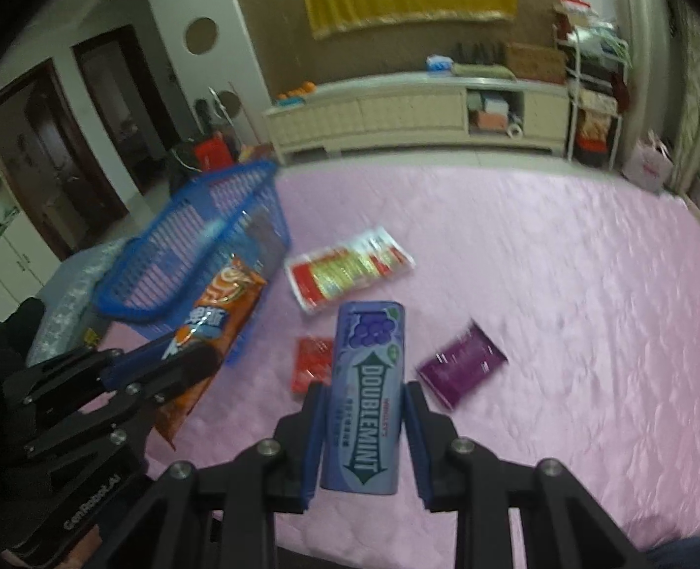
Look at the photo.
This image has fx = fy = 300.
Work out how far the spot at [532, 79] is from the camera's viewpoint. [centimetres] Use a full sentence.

The spot at [532, 79] has a depth from the camera of 97.1 cm.

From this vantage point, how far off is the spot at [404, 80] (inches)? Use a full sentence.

The depth of the spot at [404, 80] is 45.7 in.

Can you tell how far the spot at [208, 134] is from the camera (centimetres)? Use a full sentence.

Relative to the camera, the spot at [208, 134] sits at a depth of 156.8 cm.

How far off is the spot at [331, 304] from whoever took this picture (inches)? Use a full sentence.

Along the camera's viewing axis, the spot at [331, 304] is 13.3 in out.

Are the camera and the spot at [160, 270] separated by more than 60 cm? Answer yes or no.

no

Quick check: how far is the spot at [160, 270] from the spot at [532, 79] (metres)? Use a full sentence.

Measured in 3D, the distance from the spot at [160, 270] to the spot at [532, 79] is 1.575 m.

